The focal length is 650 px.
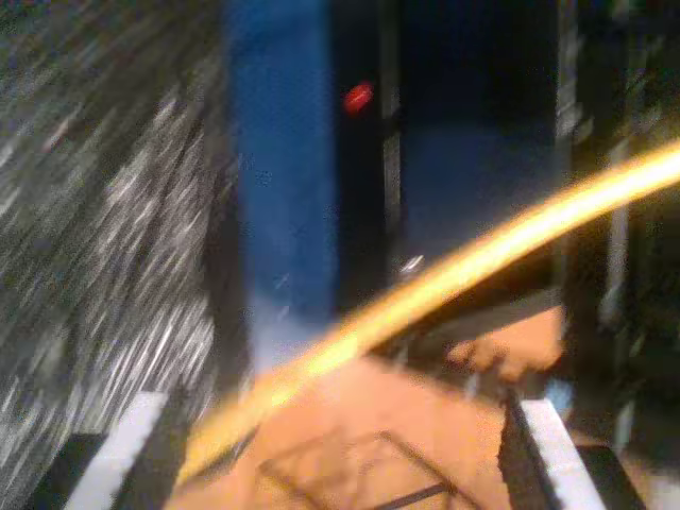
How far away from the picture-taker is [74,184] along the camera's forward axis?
20.7cm

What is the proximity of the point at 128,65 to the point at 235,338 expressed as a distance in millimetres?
112

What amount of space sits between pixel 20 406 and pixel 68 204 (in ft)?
0.218

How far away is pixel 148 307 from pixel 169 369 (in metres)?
0.027

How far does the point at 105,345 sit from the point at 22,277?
0.037m

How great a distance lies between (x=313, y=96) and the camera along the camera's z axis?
0.278 metres

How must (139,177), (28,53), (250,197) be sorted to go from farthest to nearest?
(250,197) > (139,177) > (28,53)

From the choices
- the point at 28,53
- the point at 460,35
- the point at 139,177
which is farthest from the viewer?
the point at 460,35

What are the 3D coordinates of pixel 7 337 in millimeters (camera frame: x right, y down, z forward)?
(-105, 26, 202)

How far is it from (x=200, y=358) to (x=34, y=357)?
0.204 feet

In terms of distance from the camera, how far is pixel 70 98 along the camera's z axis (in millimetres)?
204

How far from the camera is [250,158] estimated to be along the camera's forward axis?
0.851 ft

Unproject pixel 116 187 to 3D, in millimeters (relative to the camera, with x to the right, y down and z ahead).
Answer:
(-77, -22, 217)

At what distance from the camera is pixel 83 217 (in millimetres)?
211

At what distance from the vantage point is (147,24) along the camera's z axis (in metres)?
0.217

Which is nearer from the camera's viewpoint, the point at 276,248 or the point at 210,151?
the point at 210,151

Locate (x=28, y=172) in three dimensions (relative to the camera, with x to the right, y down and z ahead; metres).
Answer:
(-0.097, -0.024, 0.198)

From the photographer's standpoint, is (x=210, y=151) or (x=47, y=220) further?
(x=210, y=151)

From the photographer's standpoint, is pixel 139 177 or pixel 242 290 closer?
pixel 139 177

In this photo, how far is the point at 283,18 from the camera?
0.259 m

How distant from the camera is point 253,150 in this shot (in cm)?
26.0

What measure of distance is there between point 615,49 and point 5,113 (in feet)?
0.673

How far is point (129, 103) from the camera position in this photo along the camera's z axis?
8.52 inches
